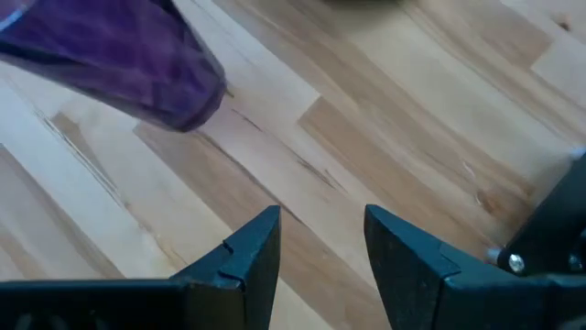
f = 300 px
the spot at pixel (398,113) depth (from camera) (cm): 24.4
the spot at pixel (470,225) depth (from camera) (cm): 23.1
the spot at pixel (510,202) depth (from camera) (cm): 23.0
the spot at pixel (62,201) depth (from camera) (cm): 25.5
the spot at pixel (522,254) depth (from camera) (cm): 20.4
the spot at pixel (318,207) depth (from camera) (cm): 24.0
